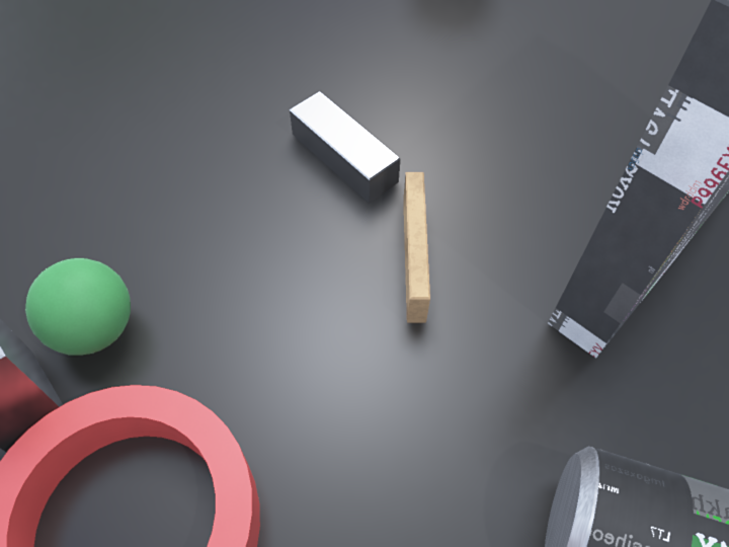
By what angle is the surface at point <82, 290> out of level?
approx. 25 deg
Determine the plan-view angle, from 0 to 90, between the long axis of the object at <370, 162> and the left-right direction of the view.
approx. 48 deg
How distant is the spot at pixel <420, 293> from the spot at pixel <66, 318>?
approx. 15 cm
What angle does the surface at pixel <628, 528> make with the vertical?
approx. 79 deg
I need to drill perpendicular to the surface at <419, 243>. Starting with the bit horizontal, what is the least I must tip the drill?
approx. 90 deg
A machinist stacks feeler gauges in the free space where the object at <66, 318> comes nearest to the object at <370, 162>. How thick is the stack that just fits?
approx. 12 cm
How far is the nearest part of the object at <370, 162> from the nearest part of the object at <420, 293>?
approx. 1 cm
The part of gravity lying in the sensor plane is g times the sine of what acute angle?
approx. 32 deg
